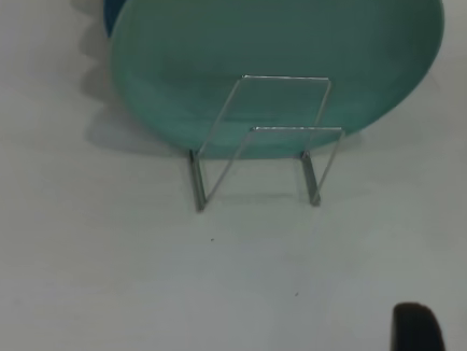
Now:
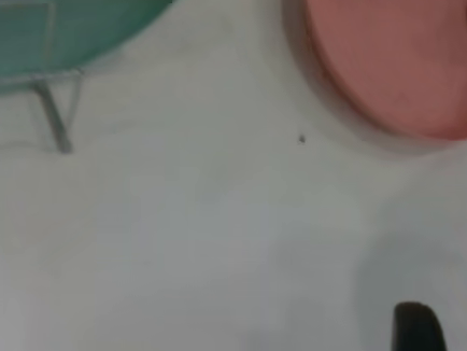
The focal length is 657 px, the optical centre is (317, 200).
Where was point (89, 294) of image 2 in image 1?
[320, 313]
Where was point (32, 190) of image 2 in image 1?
[290, 228]
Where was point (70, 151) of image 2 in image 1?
[319, 204]
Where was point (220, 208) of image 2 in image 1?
[428, 265]
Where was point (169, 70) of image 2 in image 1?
[398, 154]
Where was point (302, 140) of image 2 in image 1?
out of view
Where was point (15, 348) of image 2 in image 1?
[264, 341]
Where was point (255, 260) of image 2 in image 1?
[455, 313]
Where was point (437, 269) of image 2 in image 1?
out of view
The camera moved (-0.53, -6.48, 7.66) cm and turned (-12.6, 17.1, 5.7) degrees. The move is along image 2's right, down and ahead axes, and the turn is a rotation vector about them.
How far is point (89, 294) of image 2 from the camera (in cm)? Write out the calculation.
Match in image 1: (320, 313)
Lens distortion: small
Corrected for the turn = (320, 313) rotated by (12.6, -17.1, -5.7) degrees = (123, 177)
Parallax in y = 177 - 294 = -117 px
Pixels from centre = 177 - 200 = -23 px
Depth = (focal length × move down - pixels from centre × move ahead) / parallax = (657 × (-6.48) - (-23) × 7.66) / (-117) = (-4257.36 - (-176.18)) / (-117) = -4081.18 / (-117) = 34.9 cm
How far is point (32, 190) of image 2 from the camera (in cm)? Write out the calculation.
Match in image 1: (290, 228)
Lens distortion: small
Corrected for the turn = (290, 228) rotated by (12.6, -17.1, -5.7) degrees = (78, 92)
Parallax in y = 92 - 190 = -98 px
Pixels from centre = 92 - 200 = -108 px
Depth = (focal length × move down - pixels from centre × move ahead) / parallax = (657 × (-6.48) - (-108) × 7.66) / (-98) = (-4257.36 - (-827.28)) / (-98) = -3430.08 / (-98) = 35.0 cm
